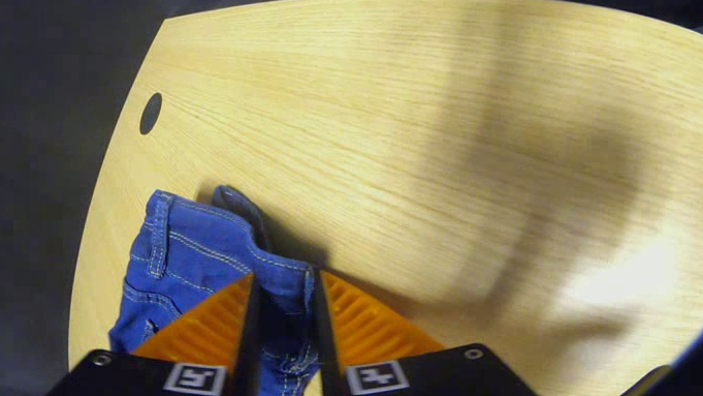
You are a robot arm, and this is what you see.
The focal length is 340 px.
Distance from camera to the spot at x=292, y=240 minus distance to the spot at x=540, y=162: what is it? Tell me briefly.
Approximately 0.057 m.
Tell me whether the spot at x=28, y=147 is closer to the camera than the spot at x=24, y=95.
no
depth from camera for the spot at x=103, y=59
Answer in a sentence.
It's 0.308 m away.
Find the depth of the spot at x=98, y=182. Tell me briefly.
About 0.385 m.
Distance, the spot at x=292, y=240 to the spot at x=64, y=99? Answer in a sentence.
It comes to 0.395 m.
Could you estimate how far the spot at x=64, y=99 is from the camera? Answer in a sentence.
It's roughly 0.290 m from the lens.
